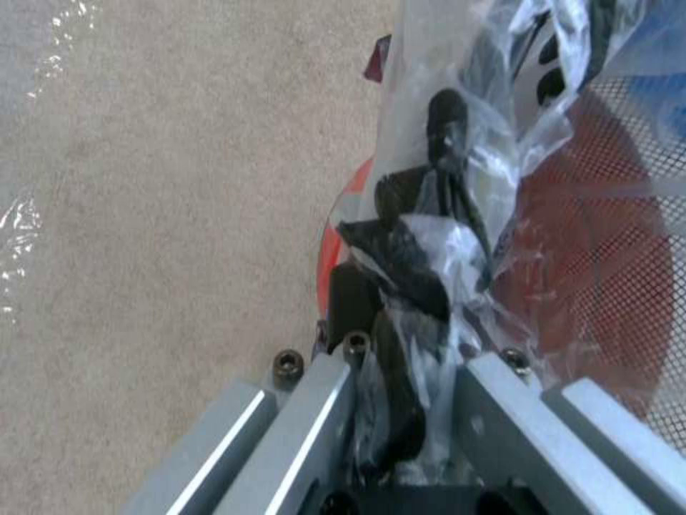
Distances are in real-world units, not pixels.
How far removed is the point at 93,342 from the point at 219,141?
0.703ft

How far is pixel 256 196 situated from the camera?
0.439m

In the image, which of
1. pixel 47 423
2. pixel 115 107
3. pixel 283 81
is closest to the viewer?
pixel 47 423

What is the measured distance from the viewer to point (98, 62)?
0.387 metres

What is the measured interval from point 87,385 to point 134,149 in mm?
192

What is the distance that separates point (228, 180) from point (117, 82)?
0.143 metres

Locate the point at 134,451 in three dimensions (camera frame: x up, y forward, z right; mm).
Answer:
(-150, 349, -210)

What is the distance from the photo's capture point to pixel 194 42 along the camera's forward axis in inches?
17.15

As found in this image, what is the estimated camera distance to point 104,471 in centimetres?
33.4

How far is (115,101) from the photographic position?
0.387 m

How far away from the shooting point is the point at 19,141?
34.7cm

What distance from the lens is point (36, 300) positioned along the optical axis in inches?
13.07

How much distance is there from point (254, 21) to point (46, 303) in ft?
1.146

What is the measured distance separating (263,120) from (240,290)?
17.0 centimetres

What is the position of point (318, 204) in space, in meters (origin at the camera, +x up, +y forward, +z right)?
(0.051, 0.469, -0.030)

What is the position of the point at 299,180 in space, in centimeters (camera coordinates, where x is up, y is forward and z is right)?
(7.4, 46.4, -5.6)

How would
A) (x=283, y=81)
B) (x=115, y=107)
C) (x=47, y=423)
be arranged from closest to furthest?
(x=47, y=423) < (x=115, y=107) < (x=283, y=81)

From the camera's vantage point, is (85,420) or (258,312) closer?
(85,420)

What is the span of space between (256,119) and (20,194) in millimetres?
251

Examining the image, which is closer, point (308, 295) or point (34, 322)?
point (34, 322)

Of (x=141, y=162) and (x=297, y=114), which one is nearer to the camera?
(x=141, y=162)

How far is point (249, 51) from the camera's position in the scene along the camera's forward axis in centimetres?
46.2

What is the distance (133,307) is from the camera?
0.364 meters
